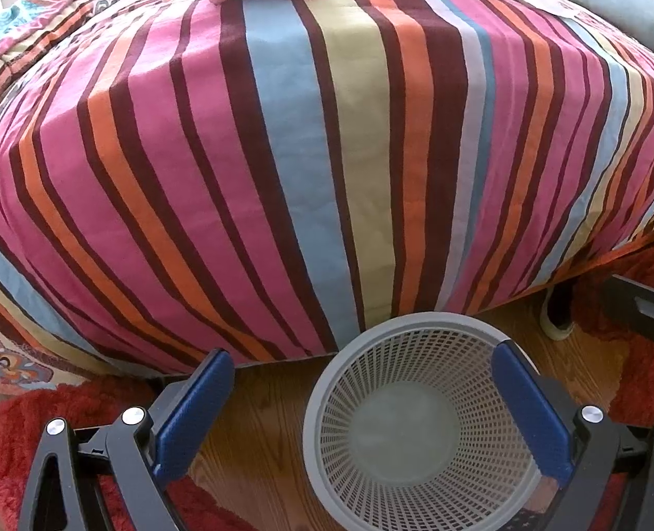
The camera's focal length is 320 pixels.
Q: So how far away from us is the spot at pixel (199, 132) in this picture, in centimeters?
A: 14.5
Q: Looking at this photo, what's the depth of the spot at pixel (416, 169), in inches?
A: 7.5
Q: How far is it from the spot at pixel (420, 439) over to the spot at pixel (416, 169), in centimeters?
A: 42.1
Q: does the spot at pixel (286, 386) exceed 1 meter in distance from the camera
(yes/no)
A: no
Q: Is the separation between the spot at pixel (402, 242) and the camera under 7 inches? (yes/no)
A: no
